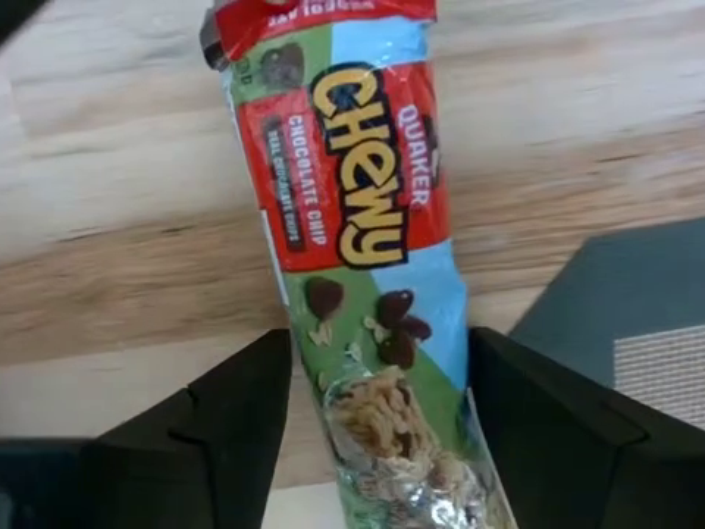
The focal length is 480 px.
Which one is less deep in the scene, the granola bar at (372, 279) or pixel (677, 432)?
That would be pixel (677, 432).
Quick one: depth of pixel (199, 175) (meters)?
Its depth is about 0.099 meters.
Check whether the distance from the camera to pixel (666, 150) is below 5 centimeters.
No
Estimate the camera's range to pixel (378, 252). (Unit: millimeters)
The depth is 86 millimeters.
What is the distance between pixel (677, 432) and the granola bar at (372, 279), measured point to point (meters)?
roughly 0.050 meters
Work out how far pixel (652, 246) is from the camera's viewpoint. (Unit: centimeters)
Around 11.0 centimeters.
